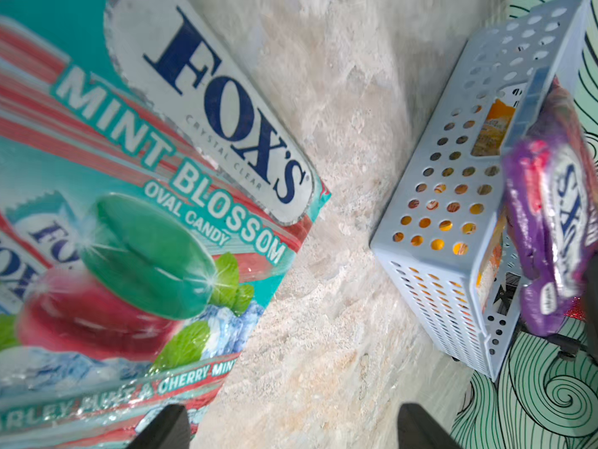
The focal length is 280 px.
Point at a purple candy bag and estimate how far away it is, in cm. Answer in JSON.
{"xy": [548, 165], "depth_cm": 16.9}
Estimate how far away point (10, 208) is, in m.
0.07
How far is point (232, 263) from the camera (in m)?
0.12
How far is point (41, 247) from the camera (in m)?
0.08
